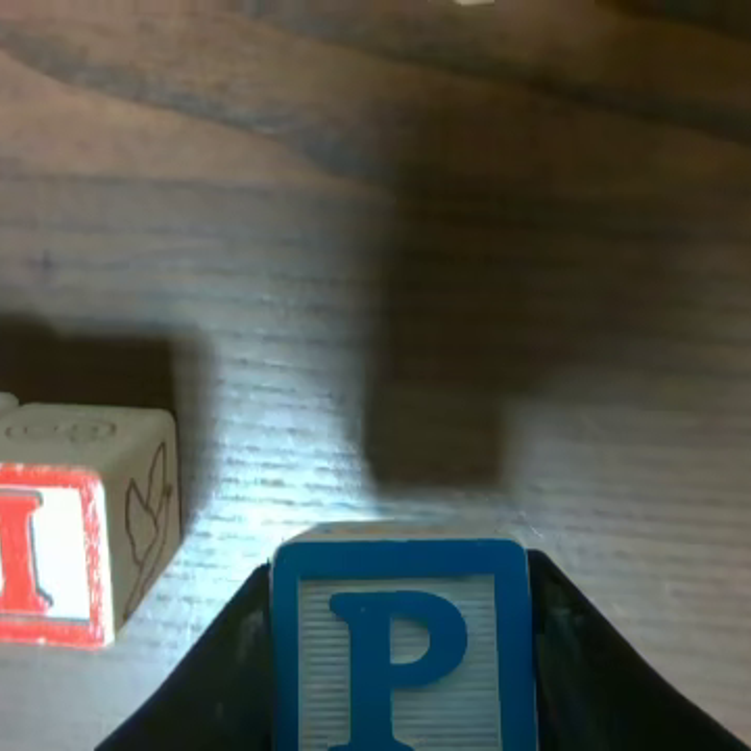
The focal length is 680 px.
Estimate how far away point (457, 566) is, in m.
0.081
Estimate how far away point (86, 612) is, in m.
0.102
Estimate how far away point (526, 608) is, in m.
0.080
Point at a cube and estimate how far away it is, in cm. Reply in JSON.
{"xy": [49, 510], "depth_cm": 9.9}
